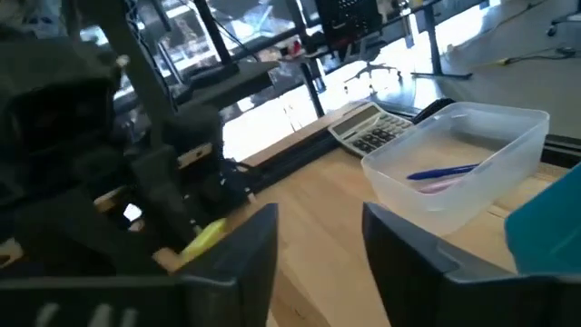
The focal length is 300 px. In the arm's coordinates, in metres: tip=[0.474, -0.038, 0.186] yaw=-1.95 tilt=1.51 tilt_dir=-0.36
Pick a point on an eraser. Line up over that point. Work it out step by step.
Eraser: at (206, 237)
Going straight down, the gripper lands: below the image
Gap right in the image ≈ -0.066 m
Gap up in the image ≈ 0.034 m
Image right, in the arm's axes = (cos(yaw), sin(yaw)) = (cos(-1.95), sin(-1.95)) = (-0.370, -0.929)
Image up, in the arm's axes = (-sin(yaw), cos(yaw)) = (0.929, -0.370)
Move = gap right * image right + gap up * image up = -0.066 * (-0.370, -0.929) + 0.034 * (0.929, -0.370) = (0.056, 0.049) m
New position = tip + move = (0.474, -0.038) + (0.056, 0.049) = (0.530, 0.011) m
Length of the move = sqrt(0.056^2 + 0.049^2) = 0.074 m
Already lined up (within 0.02 m)? 0.074 >= 0.02, so no
